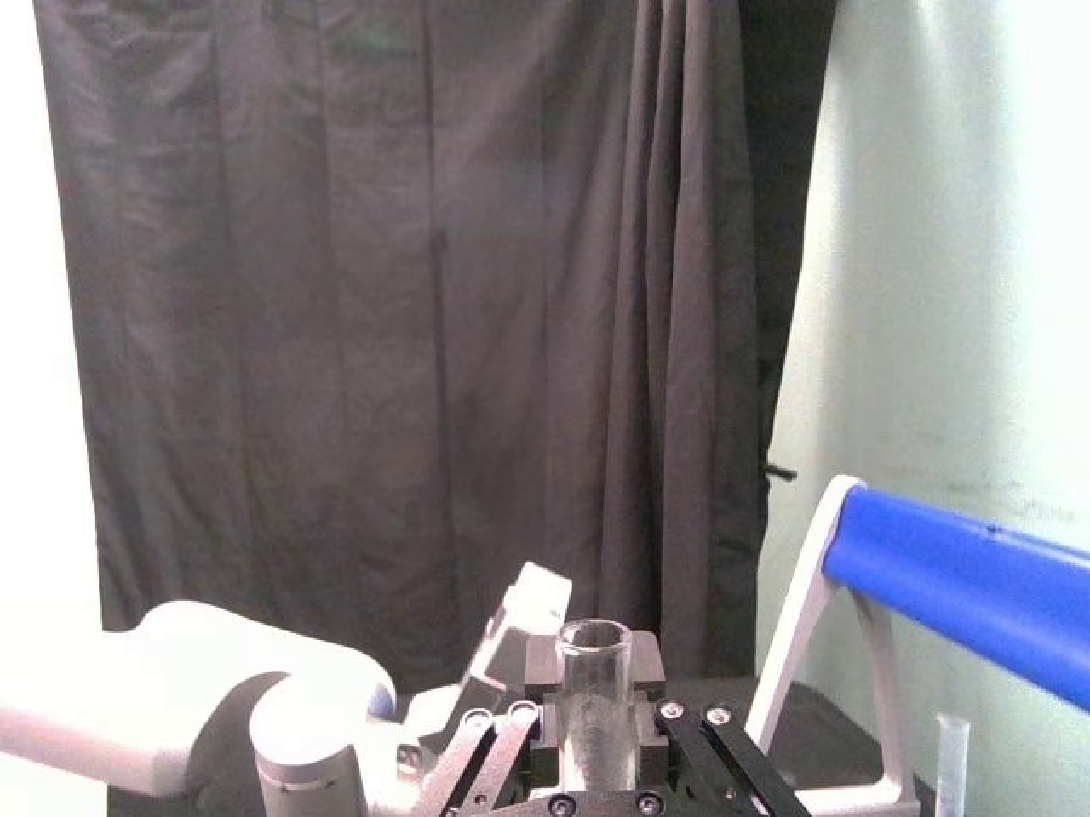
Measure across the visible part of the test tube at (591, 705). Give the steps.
Physical size: about 1.6 cm
Edges: (557, 707), (630, 704)
Size in the image = sqrt((630 - 557)^2 + (707 - 704)^2) = 73 px
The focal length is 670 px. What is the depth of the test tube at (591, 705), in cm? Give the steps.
Distance = focal length * physical size / size in the image = 670 * 1.6 / 73 = 14.7 cm
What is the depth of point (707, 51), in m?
0.88
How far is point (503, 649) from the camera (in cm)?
28.8
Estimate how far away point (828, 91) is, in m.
1.20
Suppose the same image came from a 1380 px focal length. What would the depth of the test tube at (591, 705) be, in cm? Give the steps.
Distance = focal length * physical size / size in the image = 1380 * 1.6 / 73 = 30.2 cm
